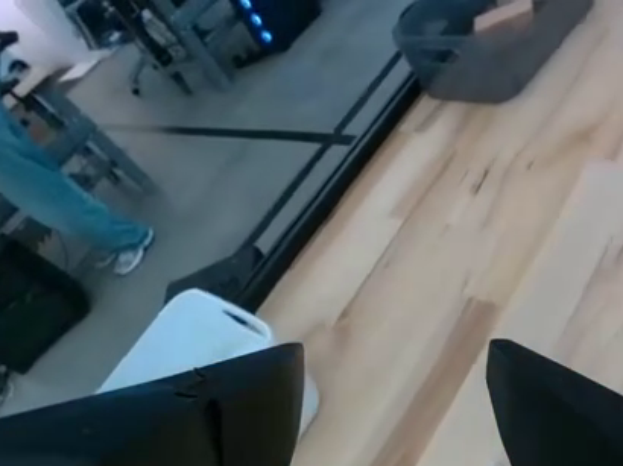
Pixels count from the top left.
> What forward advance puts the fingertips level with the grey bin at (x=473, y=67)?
Something like 0.426 metres.
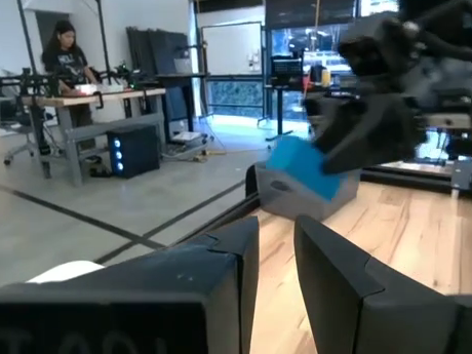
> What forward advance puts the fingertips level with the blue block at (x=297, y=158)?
Something like 0.152 metres.
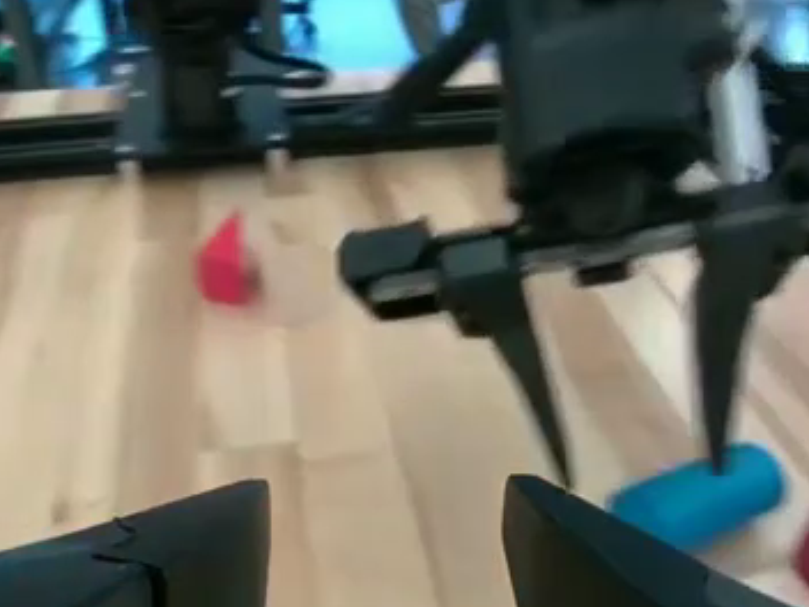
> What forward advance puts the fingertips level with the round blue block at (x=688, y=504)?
Something like 0.148 metres.
